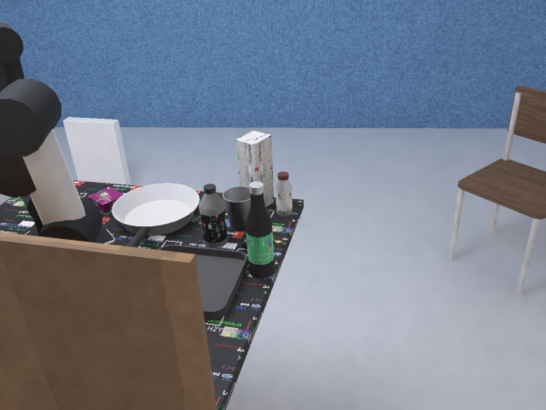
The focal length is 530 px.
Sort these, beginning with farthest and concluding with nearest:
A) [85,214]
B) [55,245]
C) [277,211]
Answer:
1. [277,211]
2. [85,214]
3. [55,245]

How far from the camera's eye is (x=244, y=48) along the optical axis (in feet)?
13.816

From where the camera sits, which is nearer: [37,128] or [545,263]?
[37,128]

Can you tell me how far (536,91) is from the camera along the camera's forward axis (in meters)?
2.519

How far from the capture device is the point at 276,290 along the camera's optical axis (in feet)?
8.649

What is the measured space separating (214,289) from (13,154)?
509 mm

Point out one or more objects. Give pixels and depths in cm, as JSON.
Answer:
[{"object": "bottle", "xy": [259, 235], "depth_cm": 117.1}, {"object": "pan", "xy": [155, 209], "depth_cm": 152.3}]

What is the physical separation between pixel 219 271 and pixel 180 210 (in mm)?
322

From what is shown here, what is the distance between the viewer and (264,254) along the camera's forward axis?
3.927ft

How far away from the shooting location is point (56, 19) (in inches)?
167.91

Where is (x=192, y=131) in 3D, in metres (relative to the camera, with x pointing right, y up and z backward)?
(-0.691, 0.633, -4.536)

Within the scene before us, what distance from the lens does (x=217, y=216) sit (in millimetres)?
1307

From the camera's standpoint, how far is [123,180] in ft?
11.252

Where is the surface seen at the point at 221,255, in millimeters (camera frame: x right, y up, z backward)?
(-127, -125, -1305)

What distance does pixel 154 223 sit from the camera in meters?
1.457

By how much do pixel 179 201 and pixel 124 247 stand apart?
0.831 metres

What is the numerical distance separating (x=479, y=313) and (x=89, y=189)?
70.76 inches

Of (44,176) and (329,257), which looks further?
(329,257)
